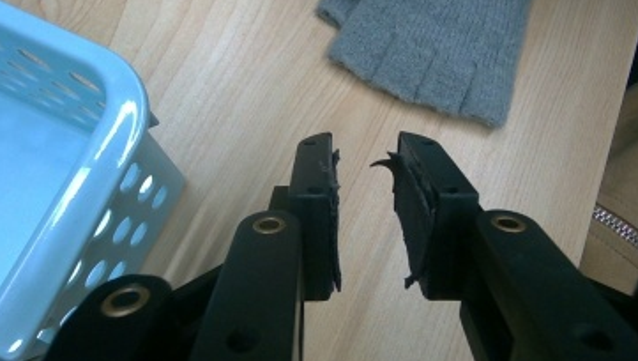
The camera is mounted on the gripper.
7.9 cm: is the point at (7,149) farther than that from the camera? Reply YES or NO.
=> YES
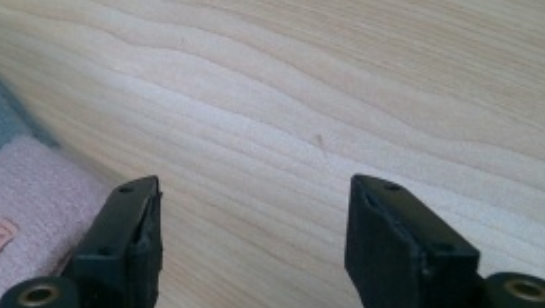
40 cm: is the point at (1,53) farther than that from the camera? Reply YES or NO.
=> NO
